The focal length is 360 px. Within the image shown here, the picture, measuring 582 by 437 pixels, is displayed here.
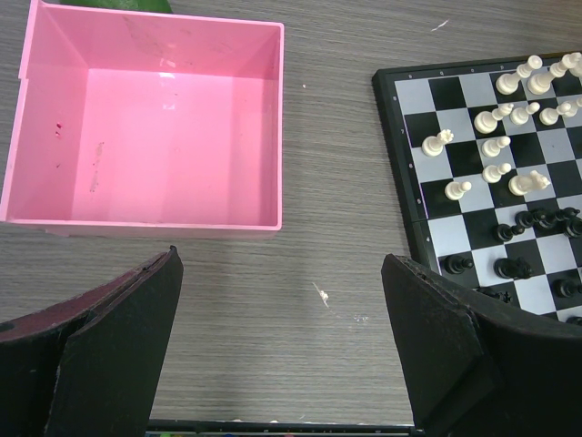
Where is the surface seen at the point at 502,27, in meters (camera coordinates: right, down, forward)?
(0.216, -0.198, 0.362)

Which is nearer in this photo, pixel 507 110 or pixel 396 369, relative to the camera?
pixel 396 369

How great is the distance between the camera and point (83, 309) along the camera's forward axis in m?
0.084

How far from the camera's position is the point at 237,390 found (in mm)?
274

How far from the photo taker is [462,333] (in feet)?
0.278

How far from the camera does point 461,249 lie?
0.977ft

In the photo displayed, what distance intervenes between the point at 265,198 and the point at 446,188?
154 millimetres

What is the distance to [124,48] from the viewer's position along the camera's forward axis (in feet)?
0.903

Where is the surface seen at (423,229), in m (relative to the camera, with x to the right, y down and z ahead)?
(0.110, 0.008, 0.297)

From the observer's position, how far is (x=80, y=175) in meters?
0.285

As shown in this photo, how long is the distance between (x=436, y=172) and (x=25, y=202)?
0.306 metres

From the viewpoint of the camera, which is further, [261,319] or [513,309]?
[261,319]

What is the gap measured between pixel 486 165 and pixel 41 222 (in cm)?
34.0

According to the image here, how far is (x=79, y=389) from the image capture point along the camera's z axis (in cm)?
7.4

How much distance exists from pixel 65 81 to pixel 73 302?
243 millimetres

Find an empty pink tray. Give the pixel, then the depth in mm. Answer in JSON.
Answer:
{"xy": [145, 137], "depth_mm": 296}

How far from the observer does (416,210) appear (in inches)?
11.80

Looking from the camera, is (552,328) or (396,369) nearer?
(552,328)
